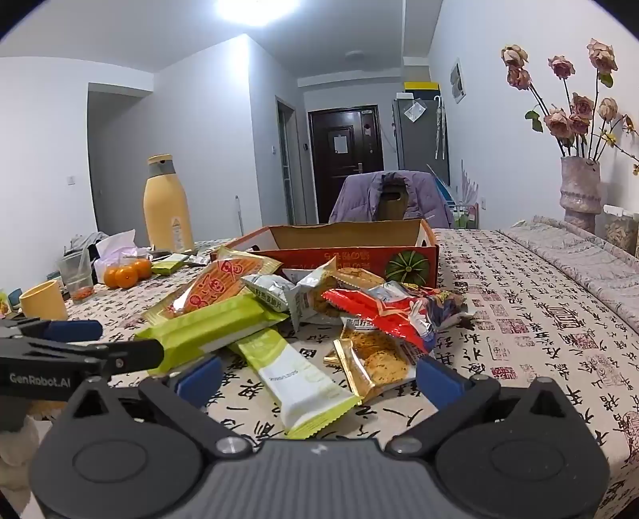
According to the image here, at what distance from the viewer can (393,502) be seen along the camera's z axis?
0.039 m

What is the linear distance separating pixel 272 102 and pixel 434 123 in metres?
1.933

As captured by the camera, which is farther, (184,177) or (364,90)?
(364,90)

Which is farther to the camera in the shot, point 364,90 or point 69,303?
point 364,90

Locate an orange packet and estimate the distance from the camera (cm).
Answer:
(215, 288), 33.0 cm

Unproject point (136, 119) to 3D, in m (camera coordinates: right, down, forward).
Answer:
(-2.326, -2.147, 2.776)

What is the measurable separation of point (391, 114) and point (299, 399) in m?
5.026

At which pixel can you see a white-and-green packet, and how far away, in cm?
(307, 383), 20.8 cm

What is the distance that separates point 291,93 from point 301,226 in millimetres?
4238

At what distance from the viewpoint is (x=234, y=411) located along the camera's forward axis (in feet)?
0.692

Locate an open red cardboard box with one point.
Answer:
(352,255)

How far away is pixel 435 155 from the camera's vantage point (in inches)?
109.41

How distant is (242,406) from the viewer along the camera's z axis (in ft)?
0.712

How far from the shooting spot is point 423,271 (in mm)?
359

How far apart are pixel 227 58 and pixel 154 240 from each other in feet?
9.468

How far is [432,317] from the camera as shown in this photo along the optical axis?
0.738 feet

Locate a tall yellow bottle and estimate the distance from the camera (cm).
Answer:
(167, 208), 73.9 cm

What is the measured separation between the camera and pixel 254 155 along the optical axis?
9.008 feet

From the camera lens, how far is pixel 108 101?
106.30 inches

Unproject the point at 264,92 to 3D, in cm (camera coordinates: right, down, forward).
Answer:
(-64.8, -229.5, 288.0)

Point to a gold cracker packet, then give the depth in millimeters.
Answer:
(375, 363), 223 millimeters

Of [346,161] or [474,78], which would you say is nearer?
[474,78]

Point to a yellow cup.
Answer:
(41, 300)
